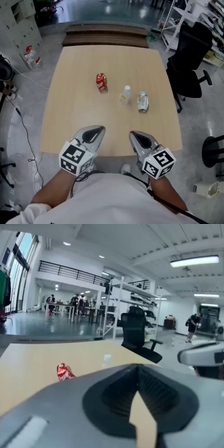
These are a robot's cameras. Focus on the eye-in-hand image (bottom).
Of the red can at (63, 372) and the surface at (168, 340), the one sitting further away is the surface at (168, 340).
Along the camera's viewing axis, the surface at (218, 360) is 0.10 m out.
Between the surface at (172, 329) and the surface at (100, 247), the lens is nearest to the surface at (100, 247).
